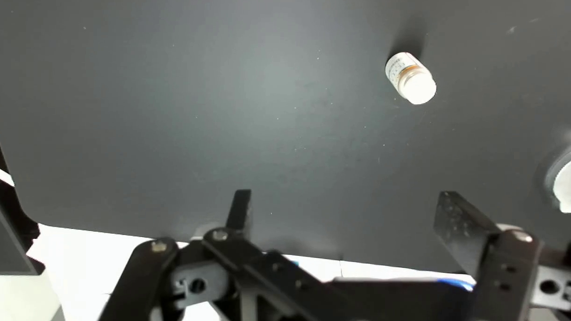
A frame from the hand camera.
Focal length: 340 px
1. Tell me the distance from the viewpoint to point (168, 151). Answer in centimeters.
About 67.5 cm.
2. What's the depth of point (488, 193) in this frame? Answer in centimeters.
About 73.1 cm.
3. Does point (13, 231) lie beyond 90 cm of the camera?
Yes.
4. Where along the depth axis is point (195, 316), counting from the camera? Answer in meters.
About 0.993 m.
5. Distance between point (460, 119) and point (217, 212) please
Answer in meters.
About 0.528 m.
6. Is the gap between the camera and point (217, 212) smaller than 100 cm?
Yes.
